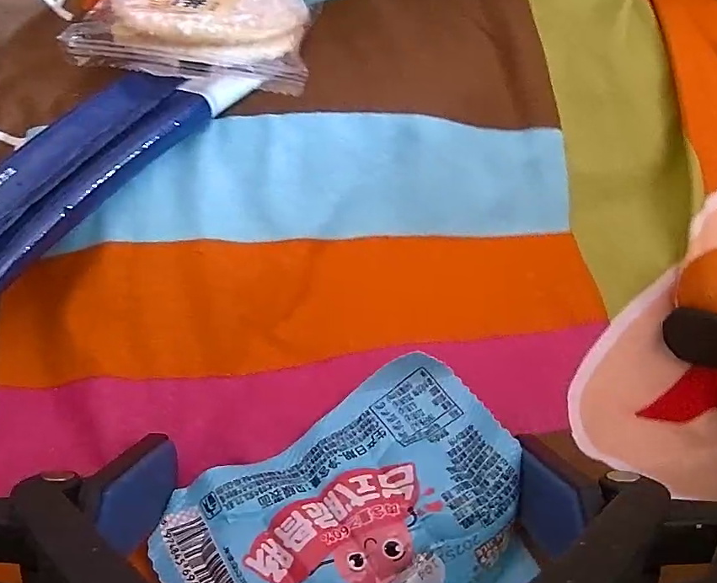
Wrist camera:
From the camera's point of view, which is nearer: the point at column 630, row 448 or the point at column 376, row 112? point at column 630, row 448
Camera distance of the point at column 500, row 250? Give it in mm. Number only. 216
Need the closer of the point at column 516, row 205 and the point at column 199, row 231 to the camera. point at column 199, row 231
